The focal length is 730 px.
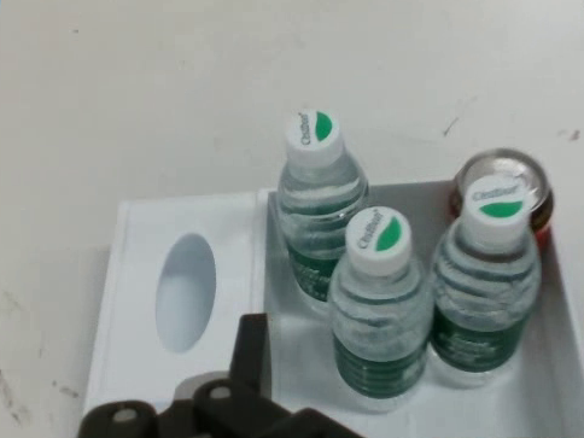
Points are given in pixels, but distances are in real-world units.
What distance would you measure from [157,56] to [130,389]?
1.278 ft

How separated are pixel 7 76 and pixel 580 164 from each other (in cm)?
54.4

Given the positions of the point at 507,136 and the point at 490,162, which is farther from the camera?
the point at 507,136

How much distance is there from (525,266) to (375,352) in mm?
95

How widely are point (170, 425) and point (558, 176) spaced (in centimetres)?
51.9

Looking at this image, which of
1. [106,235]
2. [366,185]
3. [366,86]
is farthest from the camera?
[366,86]

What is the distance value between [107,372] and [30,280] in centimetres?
18.0

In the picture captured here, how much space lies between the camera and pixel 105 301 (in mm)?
484

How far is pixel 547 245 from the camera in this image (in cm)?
47.8

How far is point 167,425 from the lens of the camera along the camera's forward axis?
0.136 m

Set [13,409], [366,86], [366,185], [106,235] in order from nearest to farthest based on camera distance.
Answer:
[366,185], [13,409], [106,235], [366,86]

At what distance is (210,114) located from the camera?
0.678 meters

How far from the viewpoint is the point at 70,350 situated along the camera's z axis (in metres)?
0.557

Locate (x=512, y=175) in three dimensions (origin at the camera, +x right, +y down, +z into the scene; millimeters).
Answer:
(137, -27, 452)

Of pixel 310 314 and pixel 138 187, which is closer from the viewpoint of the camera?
pixel 310 314

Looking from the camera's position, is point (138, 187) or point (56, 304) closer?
point (56, 304)

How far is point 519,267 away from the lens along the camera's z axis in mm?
378

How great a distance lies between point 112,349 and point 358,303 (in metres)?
0.174

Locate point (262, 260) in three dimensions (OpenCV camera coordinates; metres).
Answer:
(-0.020, 0.027, 0.487)

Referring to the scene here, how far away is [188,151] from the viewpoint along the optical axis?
0.656 meters

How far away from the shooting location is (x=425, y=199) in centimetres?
51.8

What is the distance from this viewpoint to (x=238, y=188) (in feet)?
2.052

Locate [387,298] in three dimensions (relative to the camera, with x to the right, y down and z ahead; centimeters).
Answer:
(5.0, 4.1, 37.6)
